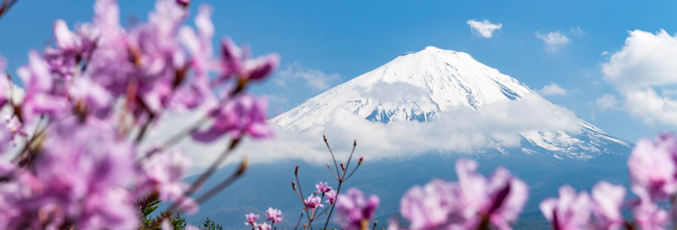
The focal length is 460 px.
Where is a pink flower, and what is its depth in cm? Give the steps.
Position in the image: (237, 120)
Edge pixels: (192, 135), (266, 111)
Apparent size = √((266 − 192)² + (135 − 111)²) = 78 px
Actual size ≈ 4.6 cm
Distance from the camera = focal length × actual size / apparent size = 460 × 4.6 / 78 = 27.1 cm
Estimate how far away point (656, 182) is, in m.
0.32
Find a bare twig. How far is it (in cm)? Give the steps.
Position in the image: (225, 182)
Edge pixels: (197, 203), (248, 164)
Apparent size = √((248 − 197)² + (203 − 164)²) = 64 px
Actual size ≈ 4.2 cm
Distance from the camera = focal length × actual size / apparent size = 460 × 4.2 / 64 = 30.2 cm
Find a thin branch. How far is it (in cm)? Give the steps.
Position in the image: (212, 168)
Edge pixels: (186, 195), (238, 138)
Apparent size = √((238 − 186)² + (195 − 138)²) = 77 px
Actual size ≈ 4.8 cm
Distance from the camera = focal length × actual size / apparent size = 460 × 4.8 / 77 = 28.7 cm
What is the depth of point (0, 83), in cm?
31.2
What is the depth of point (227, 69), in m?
0.26
